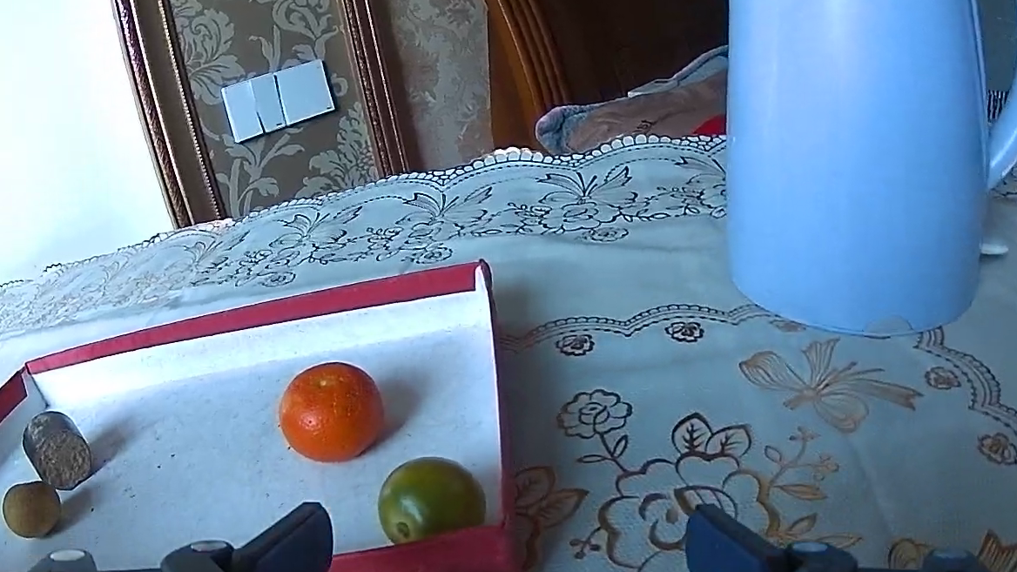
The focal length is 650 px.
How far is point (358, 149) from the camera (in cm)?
103.3
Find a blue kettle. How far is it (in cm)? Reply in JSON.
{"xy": [864, 153], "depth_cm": 24.8}
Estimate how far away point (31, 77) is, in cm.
68.7
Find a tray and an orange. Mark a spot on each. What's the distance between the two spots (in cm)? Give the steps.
Tray: pixel (171, 405), depth ≈ 32.8 cm
Orange: pixel (332, 405), depth ≈ 24.8 cm
Gap in the image plane ≈ 11.9 cm
Depth gap = 32.8 − 24.8 = 8.0 cm
Straight-line distance = √(gap in the image plane² + depth gap²) = √(11.9² + 8.0²) = 14.3 cm
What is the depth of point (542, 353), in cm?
31.0
